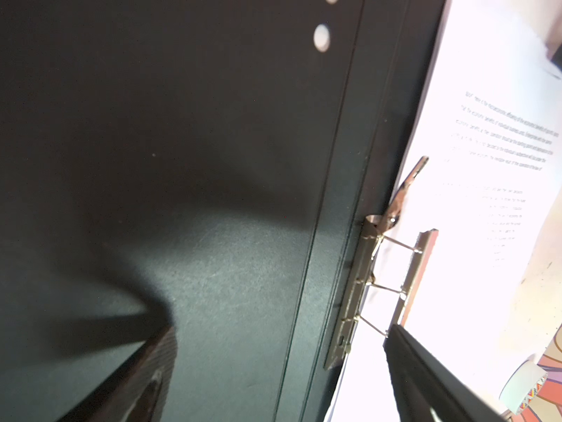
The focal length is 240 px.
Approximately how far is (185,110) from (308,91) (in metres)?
0.047

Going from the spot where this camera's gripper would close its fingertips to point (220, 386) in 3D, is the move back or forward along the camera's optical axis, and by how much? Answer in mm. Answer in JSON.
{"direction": "forward", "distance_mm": 28}

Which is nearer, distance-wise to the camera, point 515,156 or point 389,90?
point 389,90

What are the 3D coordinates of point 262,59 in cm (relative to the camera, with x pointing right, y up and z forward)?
(-0.6, 4.9, 8.1)

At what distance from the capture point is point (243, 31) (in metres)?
0.076

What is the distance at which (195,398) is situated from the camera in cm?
11.8

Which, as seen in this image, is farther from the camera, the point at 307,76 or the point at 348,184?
the point at 348,184

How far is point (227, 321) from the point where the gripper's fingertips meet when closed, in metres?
0.028

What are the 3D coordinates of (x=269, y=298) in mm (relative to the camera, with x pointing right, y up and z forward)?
(-6, -40, 118)

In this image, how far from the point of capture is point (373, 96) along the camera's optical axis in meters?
0.106

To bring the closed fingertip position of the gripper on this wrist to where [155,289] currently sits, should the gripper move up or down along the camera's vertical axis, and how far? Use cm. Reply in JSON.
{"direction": "up", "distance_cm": 2.1}

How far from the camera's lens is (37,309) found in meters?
0.076

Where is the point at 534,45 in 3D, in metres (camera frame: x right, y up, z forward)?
(0.155, 0.094, 0.146)

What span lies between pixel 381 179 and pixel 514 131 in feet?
0.408

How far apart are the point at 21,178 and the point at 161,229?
0.038m

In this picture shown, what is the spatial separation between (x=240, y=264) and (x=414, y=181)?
0.105 metres

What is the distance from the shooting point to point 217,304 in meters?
0.106

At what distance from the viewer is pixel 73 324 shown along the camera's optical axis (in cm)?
8.2

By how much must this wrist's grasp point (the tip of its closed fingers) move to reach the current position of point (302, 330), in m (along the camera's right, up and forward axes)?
(0.015, -0.015, 0.042)

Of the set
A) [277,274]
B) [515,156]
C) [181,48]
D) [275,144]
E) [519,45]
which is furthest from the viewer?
[515,156]

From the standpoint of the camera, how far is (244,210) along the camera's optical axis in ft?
0.317

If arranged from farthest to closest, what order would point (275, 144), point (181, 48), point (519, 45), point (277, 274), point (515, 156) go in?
point (515, 156) > point (519, 45) > point (277, 274) > point (275, 144) > point (181, 48)

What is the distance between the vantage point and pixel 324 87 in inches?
3.72

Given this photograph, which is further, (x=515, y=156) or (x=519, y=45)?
(x=515, y=156)

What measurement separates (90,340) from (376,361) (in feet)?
0.606

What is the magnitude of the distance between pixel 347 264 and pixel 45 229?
0.424 feet

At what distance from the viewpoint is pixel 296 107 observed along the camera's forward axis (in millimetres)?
92
